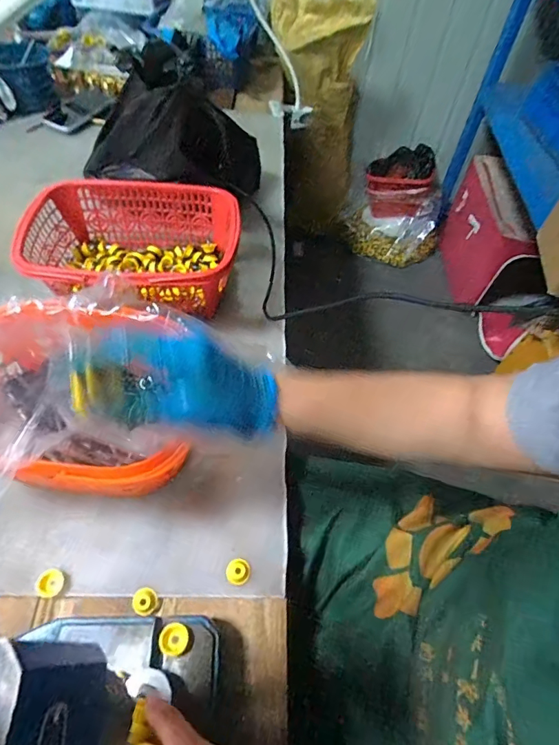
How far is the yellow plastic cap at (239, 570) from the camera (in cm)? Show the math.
Opposite edges: (238, 558), (238, 586)
True size ≈ 3.1 cm
Size in pixels = 586 - 558 = 28 px
Focal length ≈ 430 px
Depth = focal length · true size / size in pixels = 430 · 3.1 / 28 = 47.6 cm
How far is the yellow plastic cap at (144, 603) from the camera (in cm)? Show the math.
Opposite edges: (144, 587), (145, 616)
True size ≈ 3.0 cm
Size in pixels = √((145 - 144)² + (616 - 587)²) = 29 px
Depth = focal length · true size / size in pixels = 430 · 3.0 / 29 = 44.5 cm
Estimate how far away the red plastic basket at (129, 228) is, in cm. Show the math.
Opposite edges: (15, 226), (235, 261)
True size ≈ 31.7 cm
Size in pixels = √((235 - 15)² + (261 - 226)²) = 223 px
Depth = focal length · true size / size in pixels = 430 · 31.7 / 223 = 61.1 cm
